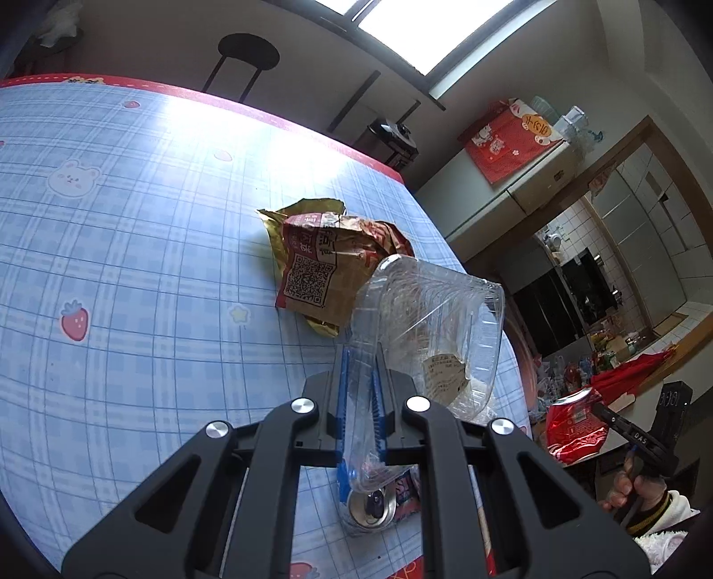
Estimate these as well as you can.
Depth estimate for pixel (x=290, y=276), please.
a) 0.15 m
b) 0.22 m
b
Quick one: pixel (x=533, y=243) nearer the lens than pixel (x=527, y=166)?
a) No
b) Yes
a
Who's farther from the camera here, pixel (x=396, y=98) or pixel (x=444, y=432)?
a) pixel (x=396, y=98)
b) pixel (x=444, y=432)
a
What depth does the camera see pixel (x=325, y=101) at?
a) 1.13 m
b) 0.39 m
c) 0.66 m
a
